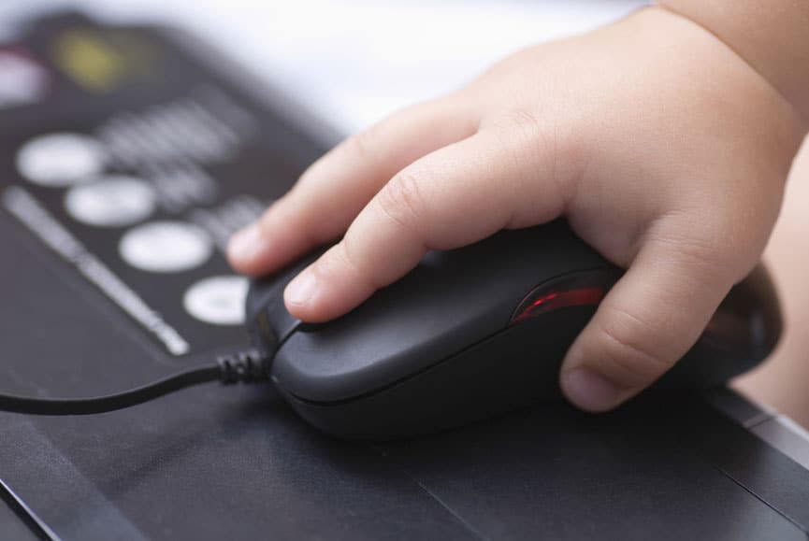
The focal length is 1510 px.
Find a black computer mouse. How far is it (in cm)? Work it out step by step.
Pixel: (474, 336)
Opposite edges: (268, 359), (777, 303)
Span in pixels = √((777 - 268)² + (359 - 303)²) = 512 px
Real span ≈ 9.5 cm
Distance from the camera = focal length × real span / span in pixels = 1510 × 9.5 / 512 = 28.0 cm
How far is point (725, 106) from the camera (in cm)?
28.3
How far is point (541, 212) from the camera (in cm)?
28.3
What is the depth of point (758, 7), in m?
0.288
